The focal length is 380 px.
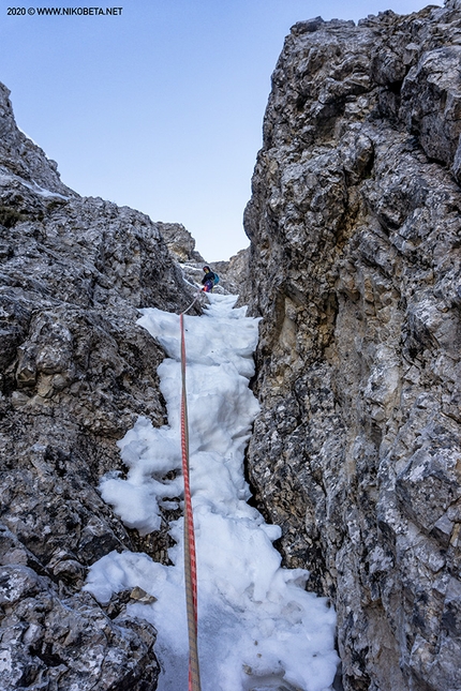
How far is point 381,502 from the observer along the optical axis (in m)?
4.11

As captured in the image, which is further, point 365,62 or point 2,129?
point 2,129

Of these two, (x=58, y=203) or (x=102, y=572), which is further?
(x=58, y=203)

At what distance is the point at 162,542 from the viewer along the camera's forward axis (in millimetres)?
5754

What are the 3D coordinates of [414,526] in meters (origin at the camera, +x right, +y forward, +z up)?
(1.75, 3.63, -1.72)

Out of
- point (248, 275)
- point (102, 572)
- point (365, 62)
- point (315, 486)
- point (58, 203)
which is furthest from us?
point (248, 275)

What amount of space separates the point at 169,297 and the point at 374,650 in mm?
11167

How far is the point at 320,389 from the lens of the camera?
294 inches

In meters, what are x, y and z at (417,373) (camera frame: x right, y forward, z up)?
(2.15, 4.39, -0.32)

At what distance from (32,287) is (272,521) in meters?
6.62

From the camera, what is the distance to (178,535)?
6035 millimetres

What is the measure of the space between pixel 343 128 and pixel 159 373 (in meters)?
6.61

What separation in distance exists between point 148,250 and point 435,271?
411 inches

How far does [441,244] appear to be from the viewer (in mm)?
4461

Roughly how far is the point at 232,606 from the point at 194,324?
7620 mm

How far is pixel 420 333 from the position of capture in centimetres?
432

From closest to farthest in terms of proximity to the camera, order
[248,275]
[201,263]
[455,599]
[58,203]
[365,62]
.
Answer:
[455,599] < [365,62] < [58,203] < [248,275] < [201,263]

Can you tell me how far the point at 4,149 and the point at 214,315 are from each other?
10.8 meters

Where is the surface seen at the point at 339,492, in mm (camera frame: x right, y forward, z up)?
(1621, 5684, -2188)

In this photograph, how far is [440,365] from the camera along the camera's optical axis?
3990 millimetres

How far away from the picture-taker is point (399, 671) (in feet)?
11.9

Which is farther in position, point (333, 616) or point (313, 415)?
point (313, 415)

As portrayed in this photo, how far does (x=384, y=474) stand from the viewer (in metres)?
4.27
